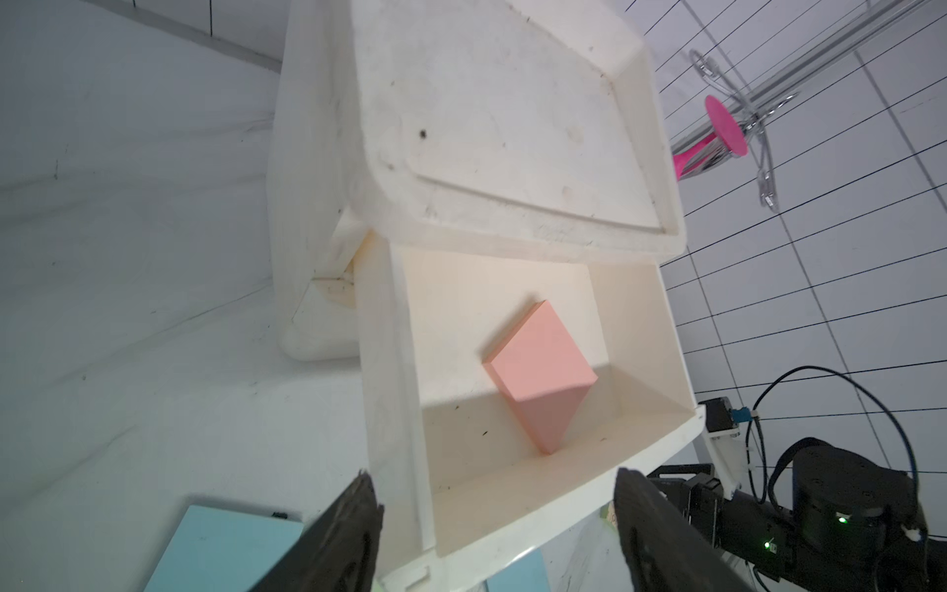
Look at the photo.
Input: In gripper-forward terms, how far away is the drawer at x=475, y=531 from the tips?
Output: 0.018 m more.
